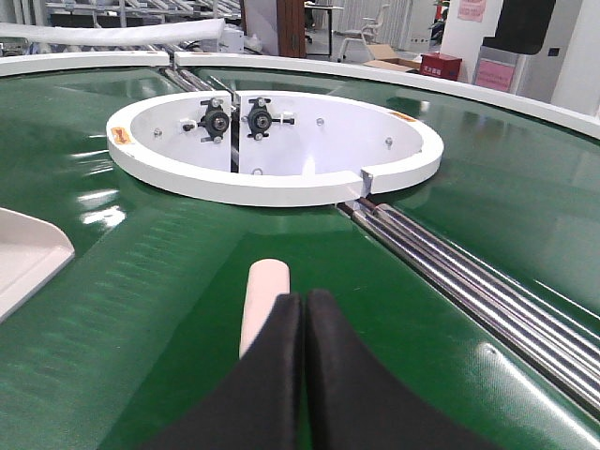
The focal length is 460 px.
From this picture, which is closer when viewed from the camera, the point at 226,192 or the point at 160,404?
the point at 160,404

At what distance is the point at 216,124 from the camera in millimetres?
1083

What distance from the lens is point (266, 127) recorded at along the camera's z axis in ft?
3.822

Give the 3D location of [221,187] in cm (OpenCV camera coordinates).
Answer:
(-11.2, -3.1, 65.4)

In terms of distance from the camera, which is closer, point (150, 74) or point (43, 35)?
point (150, 74)

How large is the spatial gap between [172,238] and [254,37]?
189.3cm

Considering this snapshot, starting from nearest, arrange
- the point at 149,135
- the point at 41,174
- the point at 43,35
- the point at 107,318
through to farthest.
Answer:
the point at 107,318 < the point at 41,174 < the point at 149,135 < the point at 43,35

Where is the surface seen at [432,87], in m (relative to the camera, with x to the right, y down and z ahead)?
(0.448, -0.412, 1.573)

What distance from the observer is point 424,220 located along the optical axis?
0.697m

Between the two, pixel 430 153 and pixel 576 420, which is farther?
pixel 430 153

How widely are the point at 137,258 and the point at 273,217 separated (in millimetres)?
195

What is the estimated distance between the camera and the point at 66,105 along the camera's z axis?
3.397ft

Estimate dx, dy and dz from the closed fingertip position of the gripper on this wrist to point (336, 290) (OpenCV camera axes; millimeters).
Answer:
(39, 61, 393)

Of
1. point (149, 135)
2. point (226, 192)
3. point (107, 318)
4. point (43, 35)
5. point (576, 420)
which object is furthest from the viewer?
point (43, 35)

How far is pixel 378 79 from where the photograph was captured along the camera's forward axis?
5.398 ft

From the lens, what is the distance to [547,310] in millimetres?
515

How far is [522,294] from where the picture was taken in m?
0.538

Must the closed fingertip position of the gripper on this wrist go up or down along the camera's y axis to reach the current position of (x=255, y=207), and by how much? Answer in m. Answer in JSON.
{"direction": "up", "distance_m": 0.032}

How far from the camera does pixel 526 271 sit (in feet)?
1.938

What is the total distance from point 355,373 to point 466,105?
4.844 feet

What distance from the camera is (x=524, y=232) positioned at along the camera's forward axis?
0.685 meters

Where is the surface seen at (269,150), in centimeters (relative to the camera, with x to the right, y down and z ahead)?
(-8.1, -15.3, 120.4)

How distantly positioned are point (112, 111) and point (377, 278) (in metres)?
0.767

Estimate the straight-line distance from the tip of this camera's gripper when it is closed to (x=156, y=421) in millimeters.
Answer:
285

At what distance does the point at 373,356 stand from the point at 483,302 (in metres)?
0.474

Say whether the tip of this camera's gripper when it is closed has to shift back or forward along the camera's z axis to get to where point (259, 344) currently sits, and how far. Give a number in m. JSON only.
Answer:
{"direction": "back", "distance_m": 0.027}

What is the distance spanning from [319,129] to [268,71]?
56.1 cm
